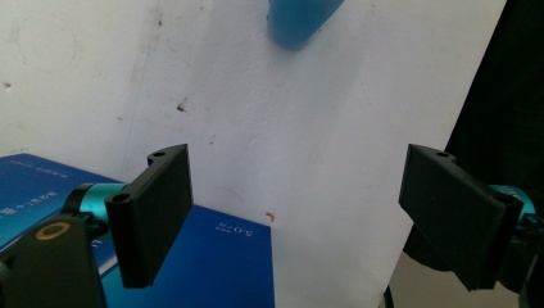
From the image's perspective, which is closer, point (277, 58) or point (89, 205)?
point (89, 205)

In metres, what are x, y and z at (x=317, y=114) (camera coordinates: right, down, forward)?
(0.044, -0.036, 0.263)

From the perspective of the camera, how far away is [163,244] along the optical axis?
0.270 ft

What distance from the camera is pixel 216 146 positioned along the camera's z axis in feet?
0.870

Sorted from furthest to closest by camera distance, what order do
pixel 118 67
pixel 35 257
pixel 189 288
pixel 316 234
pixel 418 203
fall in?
pixel 316 234 → pixel 118 67 → pixel 189 288 → pixel 418 203 → pixel 35 257

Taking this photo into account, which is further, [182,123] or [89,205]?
[182,123]

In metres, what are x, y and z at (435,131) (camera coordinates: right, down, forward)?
(0.160, -0.021, 0.269)

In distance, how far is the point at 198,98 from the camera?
257mm

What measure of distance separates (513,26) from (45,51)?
468 mm

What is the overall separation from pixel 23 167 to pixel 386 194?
32.9 centimetres

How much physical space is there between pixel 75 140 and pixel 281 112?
197 millimetres

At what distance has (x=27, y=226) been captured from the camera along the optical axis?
0.536 ft

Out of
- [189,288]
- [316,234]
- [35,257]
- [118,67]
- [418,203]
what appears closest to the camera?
[35,257]

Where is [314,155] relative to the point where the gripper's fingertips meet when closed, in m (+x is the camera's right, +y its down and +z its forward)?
(0.032, -0.004, 0.157)

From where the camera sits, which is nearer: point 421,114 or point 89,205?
point 89,205

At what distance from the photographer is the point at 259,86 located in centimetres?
25.7

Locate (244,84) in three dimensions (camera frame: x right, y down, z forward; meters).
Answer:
(-0.024, -0.064, 0.256)

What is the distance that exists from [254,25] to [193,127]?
0.357 feet

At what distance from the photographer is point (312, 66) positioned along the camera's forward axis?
0.255 metres

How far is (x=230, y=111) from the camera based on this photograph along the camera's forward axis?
26.0 centimetres

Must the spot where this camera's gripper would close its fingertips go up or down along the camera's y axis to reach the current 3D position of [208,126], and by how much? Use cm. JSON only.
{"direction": "up", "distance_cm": 3.2}

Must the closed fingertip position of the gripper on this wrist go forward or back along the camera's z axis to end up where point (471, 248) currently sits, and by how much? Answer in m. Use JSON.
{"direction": "back", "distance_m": 0.040}

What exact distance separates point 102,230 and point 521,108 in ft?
1.210

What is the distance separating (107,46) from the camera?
247 mm

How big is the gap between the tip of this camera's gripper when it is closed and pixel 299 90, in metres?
0.161

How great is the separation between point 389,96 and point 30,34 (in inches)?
12.98

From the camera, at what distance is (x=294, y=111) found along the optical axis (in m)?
0.262
